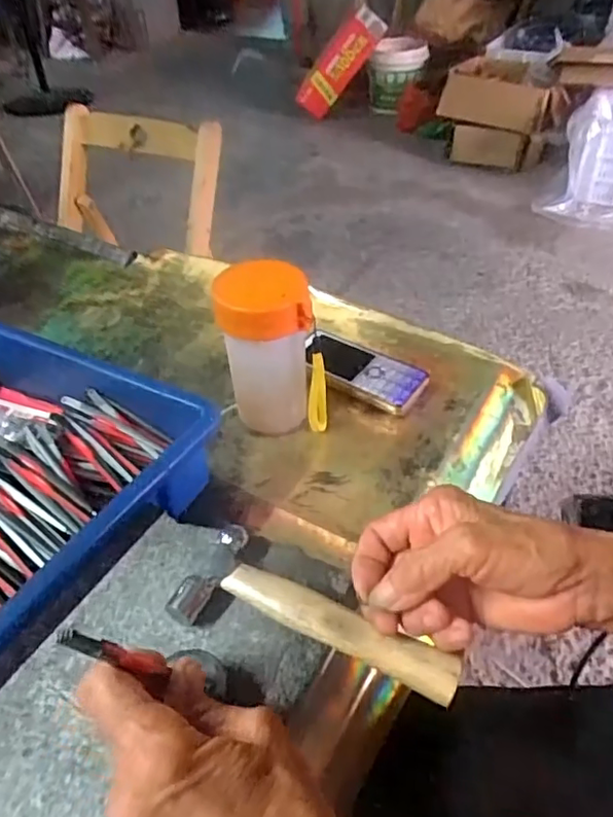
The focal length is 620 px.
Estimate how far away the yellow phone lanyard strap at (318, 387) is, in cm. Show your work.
Opposite edges: (318, 351), (318, 433)
Physical size parallel to the image plane ≈ 6.5 cm
Size in pixels = 433 − 351 = 82 px
Distance from the camera = focal length × physical size ÷ size in pixels = 620 × 6.5 ÷ 82 = 49.1 cm
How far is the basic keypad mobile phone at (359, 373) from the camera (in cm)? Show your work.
Opposite edges: (305, 350), (420, 395)
Physical size parallel to the image plane ≈ 11.2 cm
Size in pixels = √((420 − 305)² + (395 − 350)²) = 123 px
Distance from the camera = focal length × physical size ÷ size in pixels = 620 × 11.2 ÷ 123 = 56.5 cm
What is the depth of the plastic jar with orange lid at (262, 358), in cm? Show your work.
Opposite edges: (252, 260), (286, 433)
Physical size parallel to the image plane ≈ 14.0 cm
Size in pixels = √((286 − 252)² + (433 − 260)²) = 176 px
Distance from the camera = focal length × physical size ÷ size in pixels = 620 × 14.0 ÷ 176 = 49.3 cm
